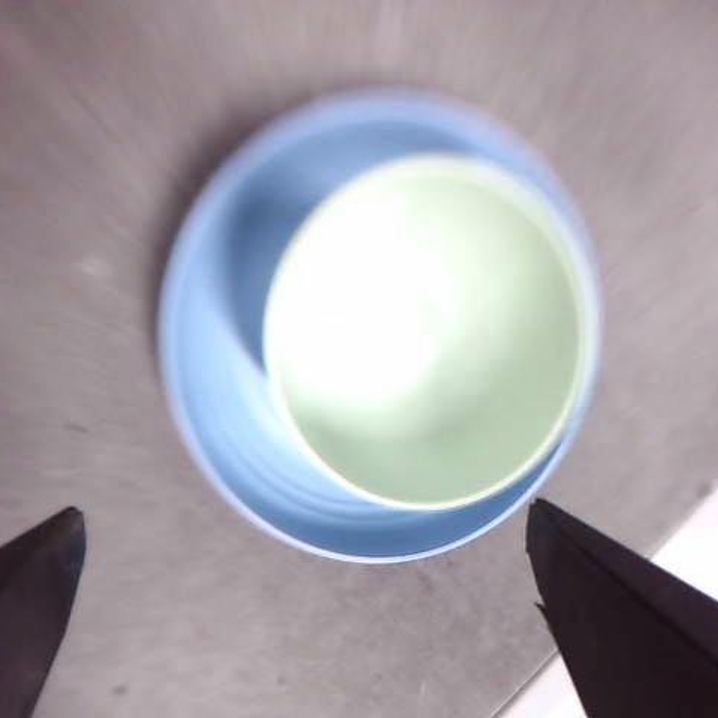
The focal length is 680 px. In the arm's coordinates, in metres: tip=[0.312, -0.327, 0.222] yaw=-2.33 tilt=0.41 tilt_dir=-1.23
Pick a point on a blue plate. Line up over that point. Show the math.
Blue plate: pixel (240, 225)
Spot straight below the gripper: (231, 428)
Error right in the picture ≈ 0.003 m
Error up in the picture ≈ 0.090 m
Picture right, in the arm's axes = (cos(yaw), sin(yaw)) = (cos(-2.33), sin(-2.33)) = (-0.688, -0.725)
Picture up, in the arm's axes = (-sin(yaw), cos(yaw)) = (0.725, -0.688)
Move = error right × picture right + error up × picture up = 0.003 × (-0.688, -0.725) + 0.090 × (0.725, -0.688) = (0.063, -0.064) m
New position = tip + move = (0.312, -0.327) + (0.063, -0.064) = (0.375, -0.391) m
Distance to move = √(0.063² + (-0.064)²) = 0.090 m
Already lined up (within 0.02 m)? 0.090 ≥ 0.02, so no
